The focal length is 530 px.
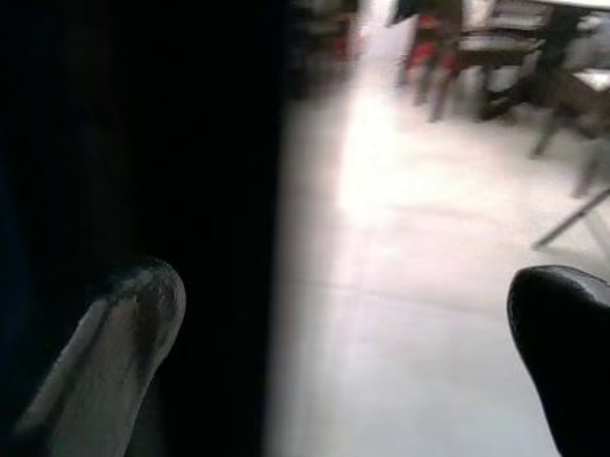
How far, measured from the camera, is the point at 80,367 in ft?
0.211

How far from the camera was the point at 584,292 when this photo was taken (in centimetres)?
8.3

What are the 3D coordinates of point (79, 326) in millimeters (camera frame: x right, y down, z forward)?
(-30, 13, 68)

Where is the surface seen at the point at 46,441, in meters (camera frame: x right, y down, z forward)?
(-0.029, 0.024, 0.057)

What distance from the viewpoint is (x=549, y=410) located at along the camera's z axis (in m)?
0.098

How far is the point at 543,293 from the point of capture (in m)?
0.095

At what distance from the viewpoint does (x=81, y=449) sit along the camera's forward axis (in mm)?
63

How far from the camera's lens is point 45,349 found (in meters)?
0.065

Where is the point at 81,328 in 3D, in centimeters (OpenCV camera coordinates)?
(-2.9, 1.3, 6.8)

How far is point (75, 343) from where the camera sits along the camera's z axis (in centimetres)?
6.6

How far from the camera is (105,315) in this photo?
7.2cm

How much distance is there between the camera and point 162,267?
0.302 feet
